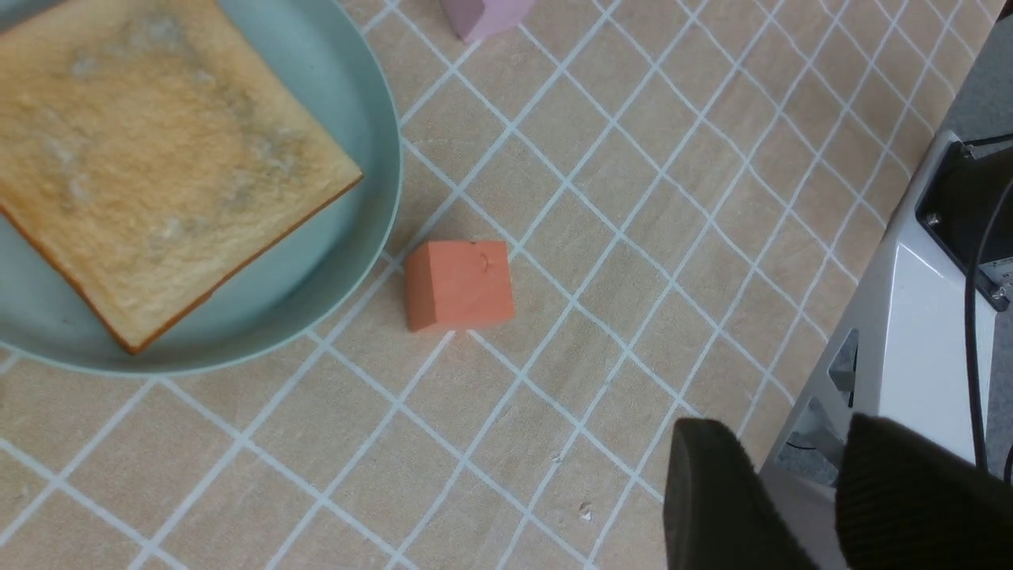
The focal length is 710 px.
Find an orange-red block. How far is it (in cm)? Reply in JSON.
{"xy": [458, 285], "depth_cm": 29.7}
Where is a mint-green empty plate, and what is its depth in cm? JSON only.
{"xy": [378, 174], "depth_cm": 31.6}
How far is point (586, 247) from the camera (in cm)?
36.7
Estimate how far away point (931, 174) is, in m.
0.49
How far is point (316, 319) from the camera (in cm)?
28.5
